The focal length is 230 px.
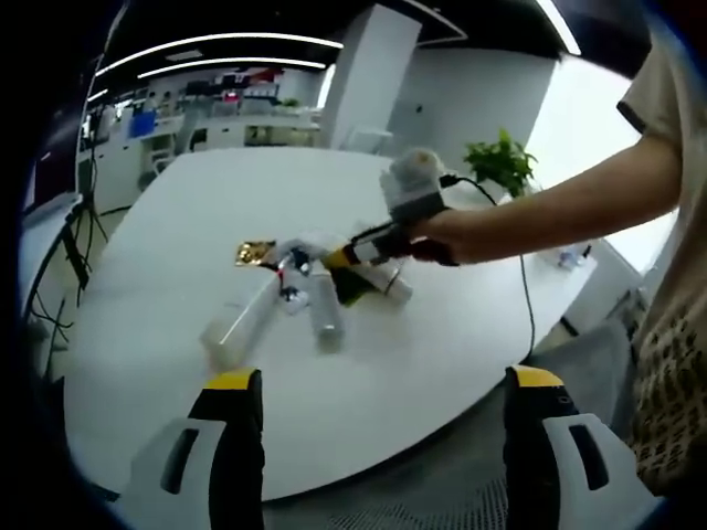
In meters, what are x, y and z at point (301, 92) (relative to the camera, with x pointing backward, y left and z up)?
(-4.265, 1.844, 4.401)

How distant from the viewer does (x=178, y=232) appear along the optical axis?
31.3 centimetres

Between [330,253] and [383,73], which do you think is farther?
[383,73]

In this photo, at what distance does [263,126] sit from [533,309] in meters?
2.511

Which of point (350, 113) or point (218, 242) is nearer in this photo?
point (218, 242)

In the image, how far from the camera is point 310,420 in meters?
0.178

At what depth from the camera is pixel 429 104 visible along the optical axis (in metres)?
2.507

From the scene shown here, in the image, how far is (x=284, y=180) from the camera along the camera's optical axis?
59.3 centimetres

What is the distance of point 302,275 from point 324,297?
7.8 cm

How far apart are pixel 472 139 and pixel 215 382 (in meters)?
2.953

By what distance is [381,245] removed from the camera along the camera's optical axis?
271 millimetres

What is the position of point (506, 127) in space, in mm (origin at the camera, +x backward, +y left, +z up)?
(-1892, -1412, 1565)

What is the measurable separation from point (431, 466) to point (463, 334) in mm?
195

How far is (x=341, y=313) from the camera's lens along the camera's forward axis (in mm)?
293

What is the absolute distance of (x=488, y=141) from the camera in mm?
2111

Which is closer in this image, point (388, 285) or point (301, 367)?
point (301, 367)

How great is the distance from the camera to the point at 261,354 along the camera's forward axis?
21.4 cm

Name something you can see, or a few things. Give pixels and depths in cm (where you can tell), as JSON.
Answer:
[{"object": "round white table", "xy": [166, 221]}, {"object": "potted plant", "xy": [498, 163], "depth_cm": 86.6}, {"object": "black cable", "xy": [528, 298]}]
